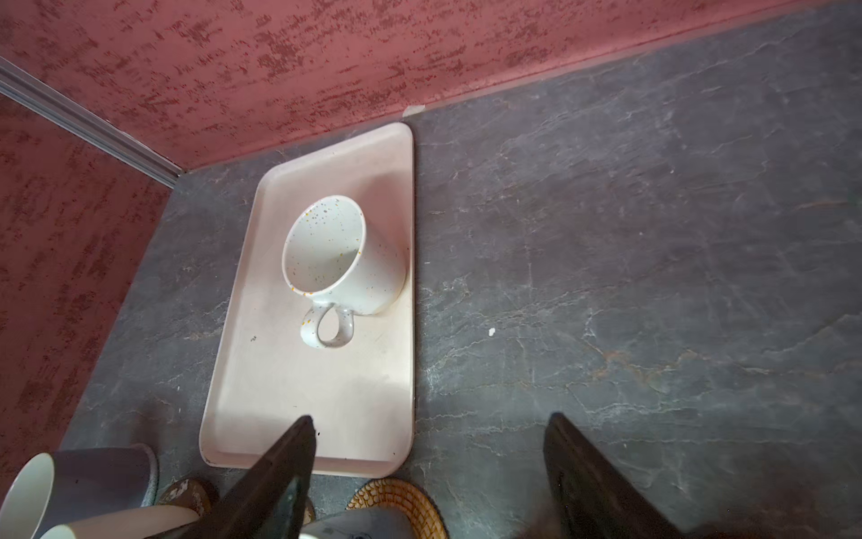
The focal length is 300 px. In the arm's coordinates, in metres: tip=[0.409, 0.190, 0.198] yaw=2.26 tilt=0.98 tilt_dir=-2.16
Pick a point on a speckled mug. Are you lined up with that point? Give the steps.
Speckled mug: pixel (336, 255)
Where the gripper would land if it went straight down: (513, 424)
Error right in the picture ≈ -0.159 m
Error up in the picture ≈ 0.154 m
Picture right, in the arm's axes = (cos(yaw), sin(yaw)) = (cos(2.26), sin(2.26)) = (-0.636, 0.772)
Picture up, in the arm's axes = (-sin(yaw), cos(yaw)) = (-0.772, -0.636)
Move = error right × picture right + error up × picture up = -0.159 × (-0.636, 0.772) + 0.154 × (-0.772, -0.636) = (-0.018, -0.221) m
Goal = tip + move = (0.409, 0.190) + (-0.018, -0.221) = (0.391, -0.031) m
Length of the move = √((-0.018)² + (-0.221)²) = 0.222 m
Lined up (within 0.02 m)? 0.222 ≥ 0.02, so no
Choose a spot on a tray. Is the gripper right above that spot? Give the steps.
Tray: pixel (276, 380)
Where the gripper would land if it went straight down: (513, 424)
Error right in the picture ≈ -0.260 m
Error up in the picture ≈ 0.043 m
Picture right, in the arm's axes = (cos(yaw), sin(yaw)) = (cos(2.26), sin(2.26)) = (-0.636, 0.772)
Picture up, in the arm's axes = (-sin(yaw), cos(yaw)) = (-0.772, -0.636)
Move = error right × picture right + error up × picture up = -0.260 × (-0.636, 0.772) + 0.043 × (-0.772, -0.636) = (0.132, -0.228) m
Goal = tip + move = (0.409, 0.190) + (0.132, -0.228) = (0.541, -0.038) m
Length of the move = √(0.132² + (-0.228)²) = 0.263 m
Lined up (within 0.02 m)? 0.263 ≥ 0.02, so no
